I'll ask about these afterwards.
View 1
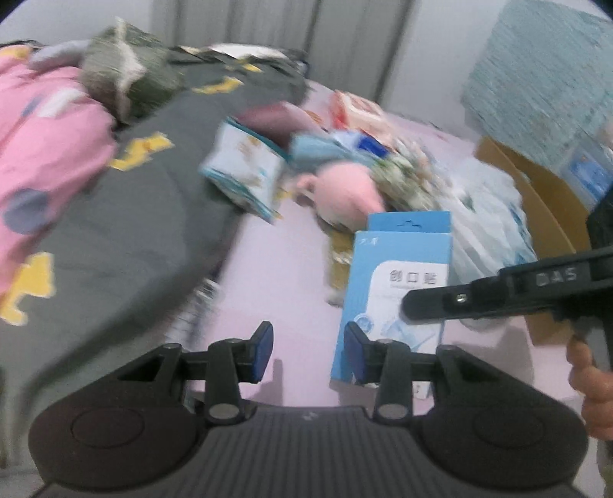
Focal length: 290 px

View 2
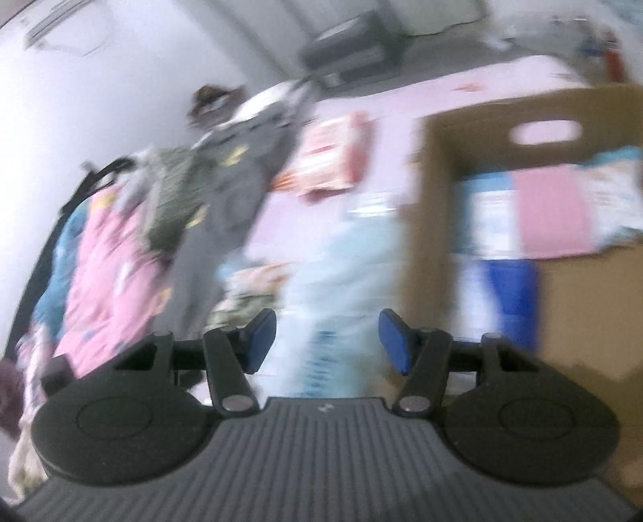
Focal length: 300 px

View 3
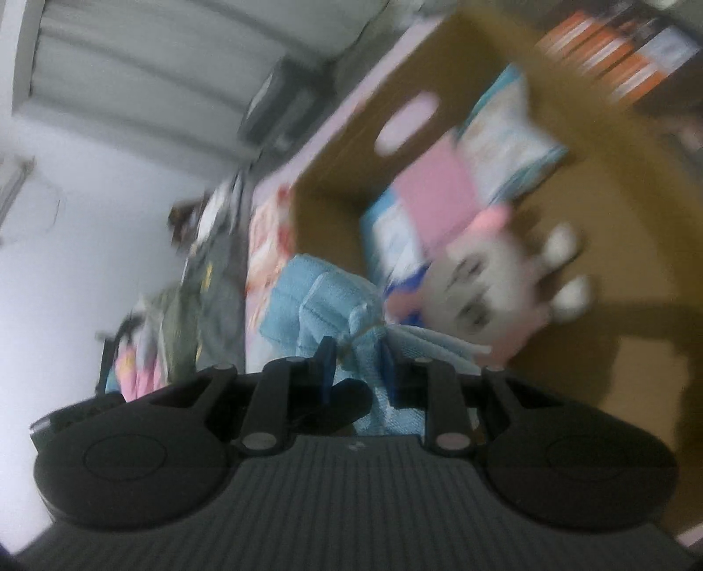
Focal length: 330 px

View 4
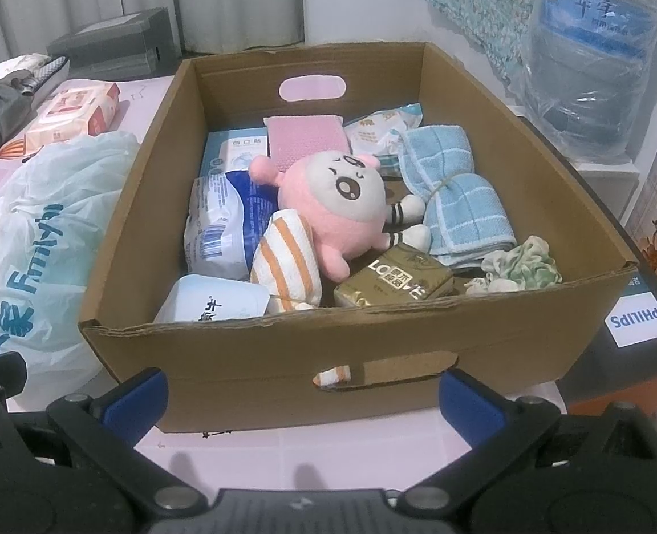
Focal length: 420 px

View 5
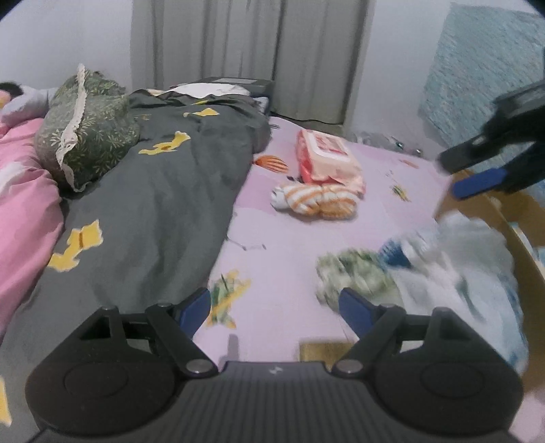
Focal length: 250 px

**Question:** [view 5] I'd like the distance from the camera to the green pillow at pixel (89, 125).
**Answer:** 30.2 cm

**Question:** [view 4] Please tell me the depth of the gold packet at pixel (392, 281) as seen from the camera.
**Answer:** 30.4 cm

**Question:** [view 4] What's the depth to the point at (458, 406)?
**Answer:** 11.2 cm

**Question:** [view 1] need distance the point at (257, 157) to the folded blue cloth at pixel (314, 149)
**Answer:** 7.3 cm

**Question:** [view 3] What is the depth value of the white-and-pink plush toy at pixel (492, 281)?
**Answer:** 21.1 cm

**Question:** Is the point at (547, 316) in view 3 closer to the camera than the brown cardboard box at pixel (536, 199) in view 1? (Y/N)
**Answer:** Y

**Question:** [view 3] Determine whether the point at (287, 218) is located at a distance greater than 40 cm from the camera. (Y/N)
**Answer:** Y

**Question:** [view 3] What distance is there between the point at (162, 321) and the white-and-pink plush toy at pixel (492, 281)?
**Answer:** 101.7 cm

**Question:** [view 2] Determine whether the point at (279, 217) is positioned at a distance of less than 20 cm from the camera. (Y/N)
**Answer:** N

